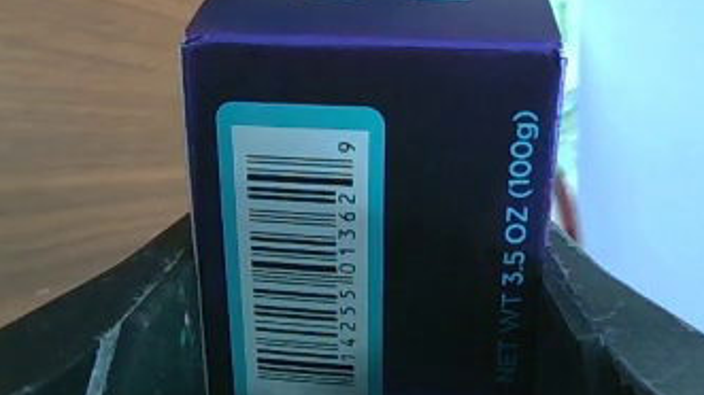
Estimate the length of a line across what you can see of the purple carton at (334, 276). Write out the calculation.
Real size: about 4.4 cm
Endpoints: (200, 276), (539, 276)
Size in pixels = 539 - 200 = 339 px
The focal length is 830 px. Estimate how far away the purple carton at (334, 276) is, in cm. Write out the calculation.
Depth = focal length * real size / size in pixels = 830 * 4.4 / 339 = 10.8 cm
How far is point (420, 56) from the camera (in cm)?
9.7
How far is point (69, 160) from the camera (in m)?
0.277
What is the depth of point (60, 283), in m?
0.270
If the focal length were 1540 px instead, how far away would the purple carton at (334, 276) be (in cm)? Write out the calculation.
Depth = focal length * real size / size in pixels = 1540 * 4.4 / 339 = 20.0 cm
